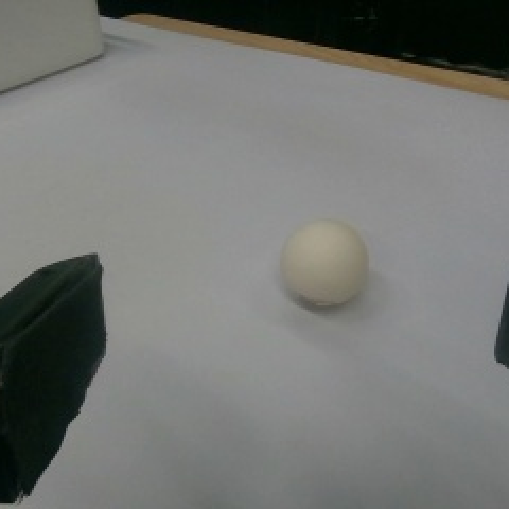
From the image, the width of the ball is estimated at 4 cm.
Relative to the camera, the ball sits at a depth of 20 cm.
